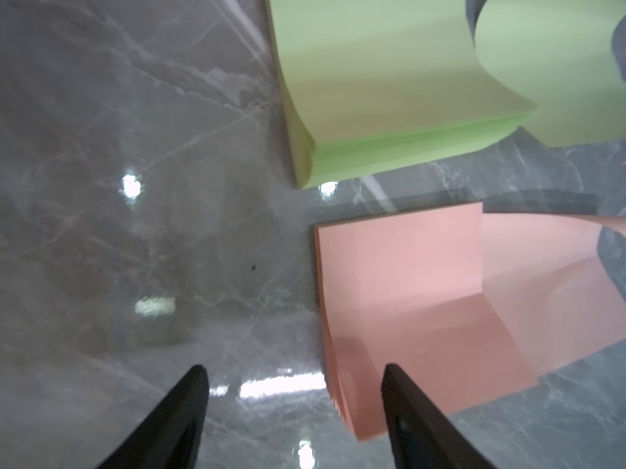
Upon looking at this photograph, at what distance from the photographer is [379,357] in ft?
0.36

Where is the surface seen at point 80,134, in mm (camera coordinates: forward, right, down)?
(87, -82, -33)

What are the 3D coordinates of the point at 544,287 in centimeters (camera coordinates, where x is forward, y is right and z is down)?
(14.2, 11.7, 2.5)

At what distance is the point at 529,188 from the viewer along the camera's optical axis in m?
0.14

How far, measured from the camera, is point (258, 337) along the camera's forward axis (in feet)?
0.37

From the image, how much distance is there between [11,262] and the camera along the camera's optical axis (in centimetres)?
8.7

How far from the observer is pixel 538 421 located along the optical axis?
0.16 metres

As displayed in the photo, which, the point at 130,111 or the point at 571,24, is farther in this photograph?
the point at 571,24

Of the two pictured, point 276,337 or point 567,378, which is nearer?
point 276,337

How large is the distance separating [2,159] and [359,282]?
0.446ft

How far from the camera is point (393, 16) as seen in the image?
0.320ft

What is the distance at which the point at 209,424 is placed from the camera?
0.373 ft

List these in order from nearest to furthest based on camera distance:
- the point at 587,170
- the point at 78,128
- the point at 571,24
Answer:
the point at 78,128
the point at 571,24
the point at 587,170

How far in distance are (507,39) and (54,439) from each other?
24.0cm

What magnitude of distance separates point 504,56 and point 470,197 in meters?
0.06

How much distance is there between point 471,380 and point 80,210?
0.16 metres

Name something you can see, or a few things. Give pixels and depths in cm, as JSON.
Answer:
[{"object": "grey marble worktop", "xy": [72, 203], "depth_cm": 8.9}, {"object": "loose pink page", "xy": [563, 284], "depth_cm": 14.4}, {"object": "curled green page", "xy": [588, 69], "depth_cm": 12.4}]

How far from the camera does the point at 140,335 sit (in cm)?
10.1
